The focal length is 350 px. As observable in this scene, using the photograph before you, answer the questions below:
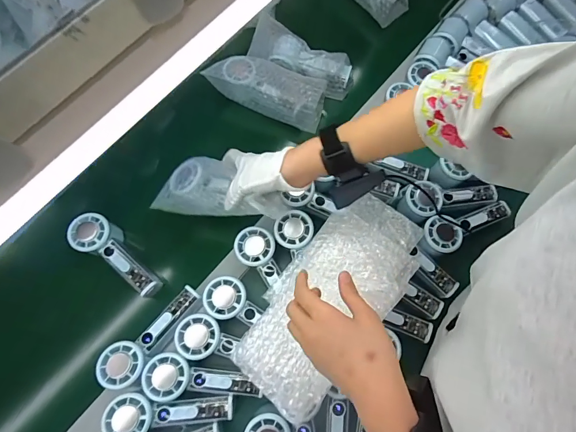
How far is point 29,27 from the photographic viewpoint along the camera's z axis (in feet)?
1.822

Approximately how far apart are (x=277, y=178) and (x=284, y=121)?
259 mm

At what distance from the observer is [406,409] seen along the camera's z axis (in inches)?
10.52

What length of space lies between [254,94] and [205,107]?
114 millimetres

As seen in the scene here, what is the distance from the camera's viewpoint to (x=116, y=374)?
0.466 metres

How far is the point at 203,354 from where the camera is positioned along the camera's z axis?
1.544 feet

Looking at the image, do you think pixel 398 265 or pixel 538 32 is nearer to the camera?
pixel 398 265

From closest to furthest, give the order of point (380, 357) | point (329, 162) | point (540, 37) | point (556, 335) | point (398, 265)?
point (556, 335), point (380, 357), point (329, 162), point (398, 265), point (540, 37)

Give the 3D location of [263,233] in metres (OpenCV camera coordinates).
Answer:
(-0.035, 0.026, 0.518)

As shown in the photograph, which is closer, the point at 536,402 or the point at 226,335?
the point at 536,402

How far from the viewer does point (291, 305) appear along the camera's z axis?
353 mm

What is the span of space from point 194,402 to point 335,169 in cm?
35.3

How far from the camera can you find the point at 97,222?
1.785ft

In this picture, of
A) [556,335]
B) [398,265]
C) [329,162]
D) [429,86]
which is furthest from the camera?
[398,265]

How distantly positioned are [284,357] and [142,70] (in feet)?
1.184

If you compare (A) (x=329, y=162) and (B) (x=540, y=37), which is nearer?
(A) (x=329, y=162)

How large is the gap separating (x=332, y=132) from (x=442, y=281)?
0.283 m

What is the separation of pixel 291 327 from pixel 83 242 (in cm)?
36.2

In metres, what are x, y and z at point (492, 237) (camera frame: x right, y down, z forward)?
(0.331, 0.035, 0.544)

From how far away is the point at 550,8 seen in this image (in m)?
0.648

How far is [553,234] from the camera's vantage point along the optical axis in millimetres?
181

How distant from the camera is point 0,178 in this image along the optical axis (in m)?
0.177

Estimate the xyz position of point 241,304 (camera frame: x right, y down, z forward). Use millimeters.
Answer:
(-63, 122, 493)
